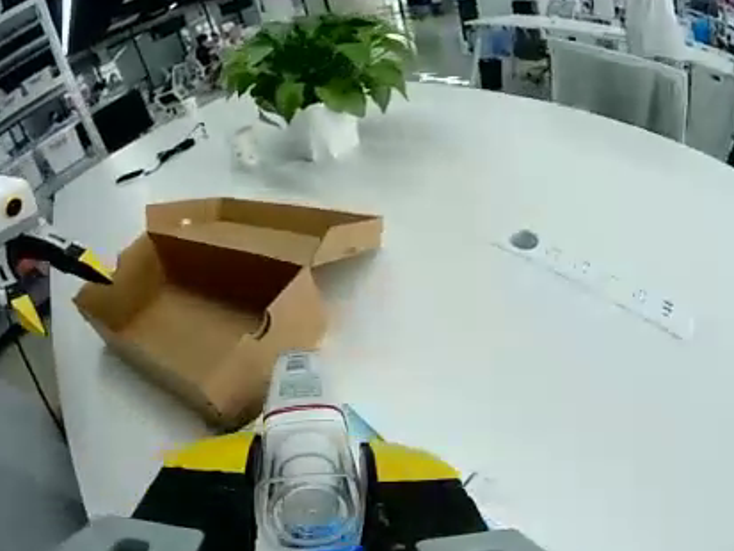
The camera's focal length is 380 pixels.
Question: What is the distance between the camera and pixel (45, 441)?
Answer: 295 mm.

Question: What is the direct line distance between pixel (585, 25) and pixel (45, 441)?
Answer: 3958 mm.

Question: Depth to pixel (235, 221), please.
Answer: 586 mm.

